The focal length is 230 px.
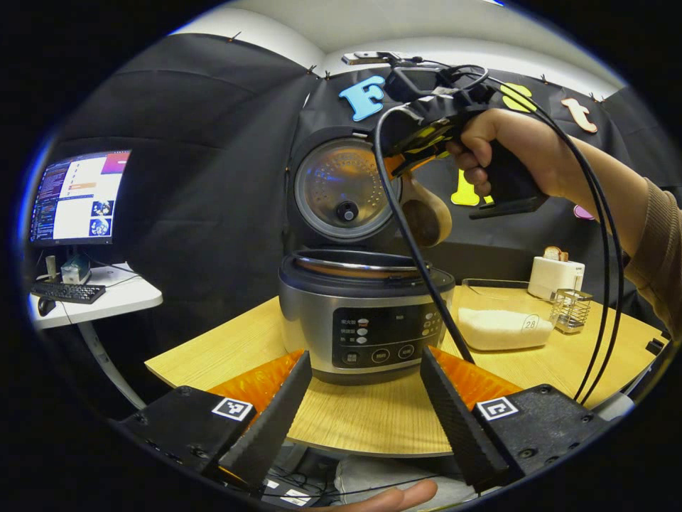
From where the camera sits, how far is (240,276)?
2.681 ft

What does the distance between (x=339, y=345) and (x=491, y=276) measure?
0.72 metres

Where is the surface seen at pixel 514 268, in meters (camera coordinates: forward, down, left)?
(0.624, 0.050, -0.609)

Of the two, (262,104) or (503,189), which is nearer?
(503,189)

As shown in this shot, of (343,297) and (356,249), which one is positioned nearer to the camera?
(343,297)

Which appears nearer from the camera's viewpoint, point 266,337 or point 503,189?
point 503,189

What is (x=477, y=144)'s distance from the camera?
0.446 feet

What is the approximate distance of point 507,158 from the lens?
5.31 inches

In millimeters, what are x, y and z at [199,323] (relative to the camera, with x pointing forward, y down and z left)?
(722, 289, 564)

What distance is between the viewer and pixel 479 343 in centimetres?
27.1

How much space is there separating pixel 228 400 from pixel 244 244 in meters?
0.83

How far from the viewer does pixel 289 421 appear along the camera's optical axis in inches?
3.33

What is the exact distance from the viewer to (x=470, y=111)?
12.2 centimetres

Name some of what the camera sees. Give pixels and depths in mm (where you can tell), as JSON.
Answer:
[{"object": "chopstick holder", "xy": [571, 309]}, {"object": "rice cooker", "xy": [365, 323], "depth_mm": 178}, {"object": "white toaster", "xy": [557, 274], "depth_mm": 428}, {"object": "monitor", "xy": [77, 199]}, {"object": "wooden spoon", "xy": [425, 217]}, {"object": "wooden table", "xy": [372, 419], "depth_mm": 158}]

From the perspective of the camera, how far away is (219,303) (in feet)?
2.54

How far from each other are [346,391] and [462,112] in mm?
321

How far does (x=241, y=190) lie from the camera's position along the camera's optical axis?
785 mm

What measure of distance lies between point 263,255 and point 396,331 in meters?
0.78
